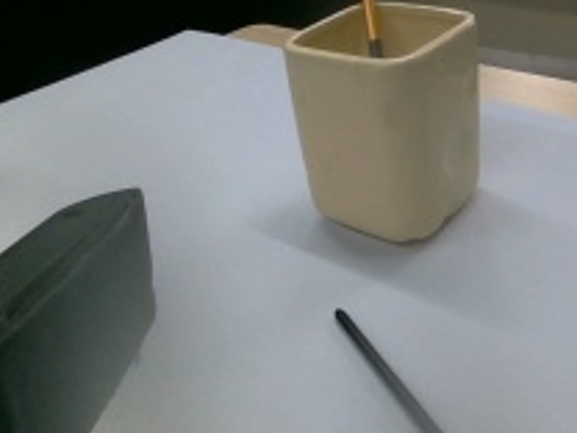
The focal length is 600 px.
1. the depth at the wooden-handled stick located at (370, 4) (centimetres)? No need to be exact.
Around 33 cm
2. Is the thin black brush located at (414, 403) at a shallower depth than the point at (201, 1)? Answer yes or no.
Yes
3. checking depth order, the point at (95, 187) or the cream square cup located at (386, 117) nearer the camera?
The cream square cup located at (386, 117)
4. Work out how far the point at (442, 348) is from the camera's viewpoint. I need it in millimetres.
Around 265 mm
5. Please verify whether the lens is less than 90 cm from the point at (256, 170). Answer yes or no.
Yes
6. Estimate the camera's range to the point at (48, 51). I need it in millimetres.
Around 1112 mm
